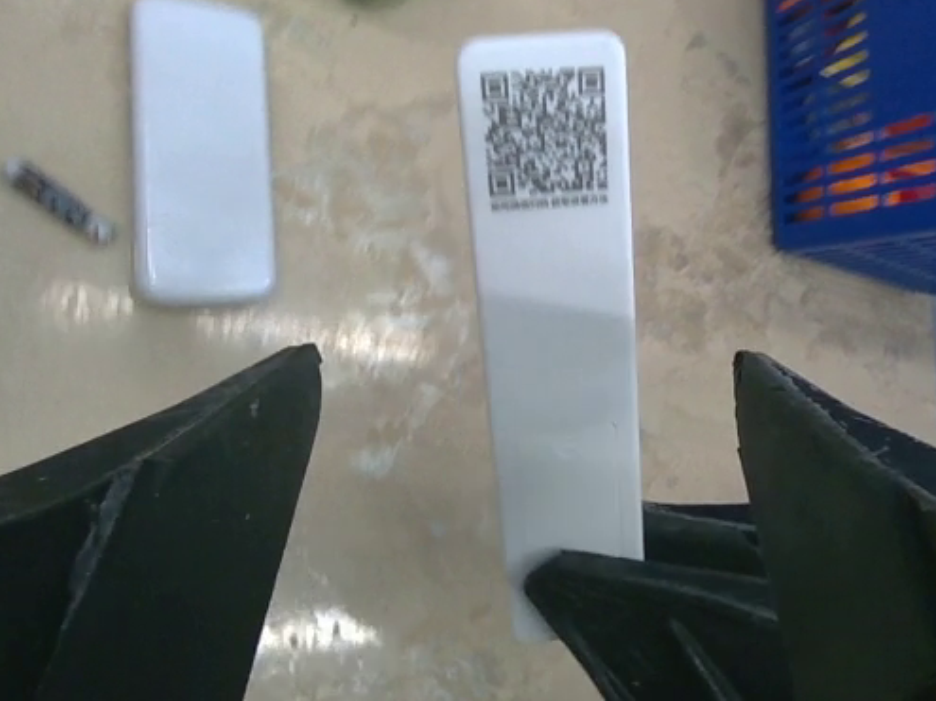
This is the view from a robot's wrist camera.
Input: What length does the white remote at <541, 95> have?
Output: approx. 4.7 inches
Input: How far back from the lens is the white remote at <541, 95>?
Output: approx. 5.9 inches
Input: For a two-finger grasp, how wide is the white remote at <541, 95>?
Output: approx. 1.3 inches
